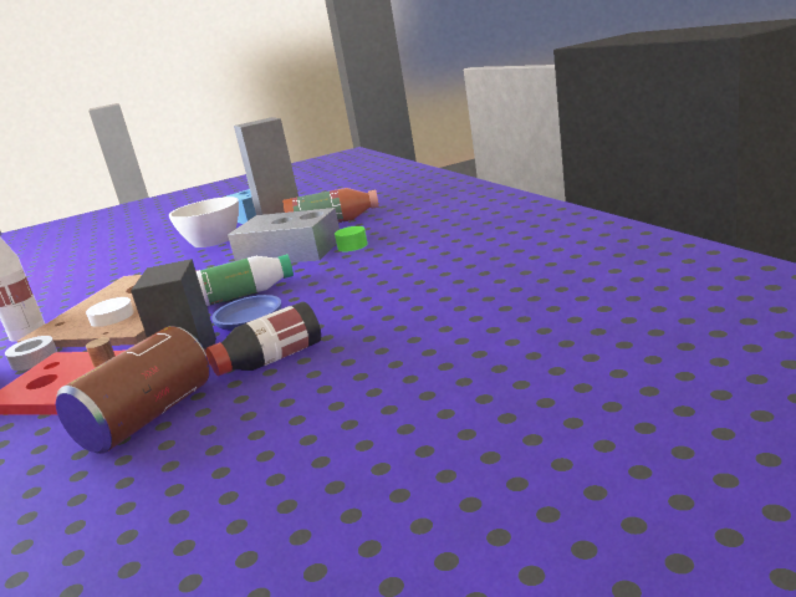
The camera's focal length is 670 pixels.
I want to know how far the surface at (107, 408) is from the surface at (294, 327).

approximately 0.19 m

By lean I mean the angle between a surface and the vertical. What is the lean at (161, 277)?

approximately 89°

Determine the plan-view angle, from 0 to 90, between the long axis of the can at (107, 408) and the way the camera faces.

approximately 35°

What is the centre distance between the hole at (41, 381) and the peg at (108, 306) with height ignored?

approximately 0.17 m

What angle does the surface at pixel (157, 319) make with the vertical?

approximately 0°

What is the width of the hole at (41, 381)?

approximately 0.03 m

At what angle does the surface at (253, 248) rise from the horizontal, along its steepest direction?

approximately 90°

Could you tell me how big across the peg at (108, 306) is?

approximately 0.05 m

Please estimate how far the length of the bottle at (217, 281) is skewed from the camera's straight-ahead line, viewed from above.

approximately 75°

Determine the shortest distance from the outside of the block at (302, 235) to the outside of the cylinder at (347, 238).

approximately 0.01 m

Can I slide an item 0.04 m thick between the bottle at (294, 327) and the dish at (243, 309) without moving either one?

yes

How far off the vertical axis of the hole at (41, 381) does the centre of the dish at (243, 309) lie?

approximately 0.23 m

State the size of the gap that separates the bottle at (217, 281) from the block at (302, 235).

approximately 0.07 m

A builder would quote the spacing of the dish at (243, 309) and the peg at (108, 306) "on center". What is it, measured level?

approximately 0.20 m

